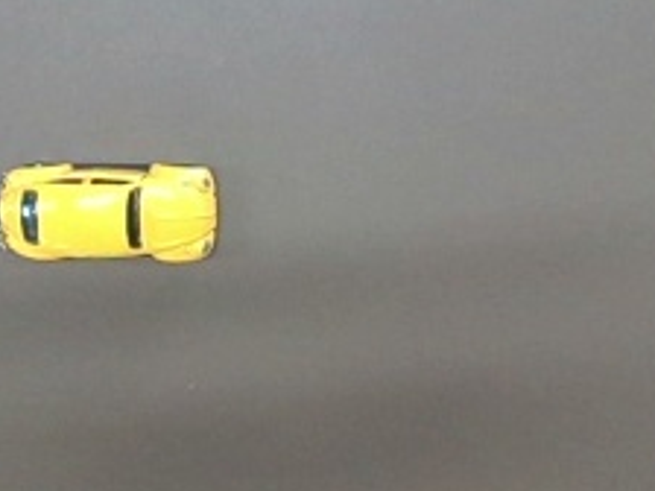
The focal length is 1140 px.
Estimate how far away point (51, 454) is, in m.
0.590
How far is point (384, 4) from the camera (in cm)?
55.4
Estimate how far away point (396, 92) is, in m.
0.562
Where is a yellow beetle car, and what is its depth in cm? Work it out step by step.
Position in the image: (65, 211)
Edge pixels: (102, 254), (104, 163)
Size in pixels = √((104 − 102)² + (254 − 163)²) = 91 px
Actual size ≈ 4.5 cm
Distance from the camera = focal length × actual size / size in pixels = 1140 × 4.5 / 91 = 56.4 cm
